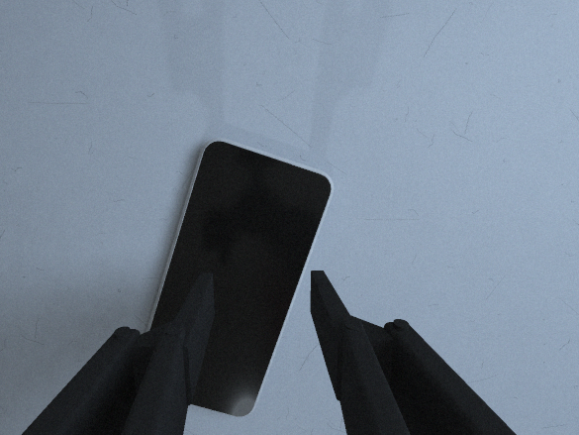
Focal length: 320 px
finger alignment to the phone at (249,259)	left 0.7 cm / up 0.3 cm
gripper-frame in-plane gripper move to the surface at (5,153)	left 14.0 cm / up 6.1 cm
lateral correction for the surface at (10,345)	left
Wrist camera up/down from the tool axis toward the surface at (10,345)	down
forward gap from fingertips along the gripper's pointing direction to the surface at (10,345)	3.9 cm
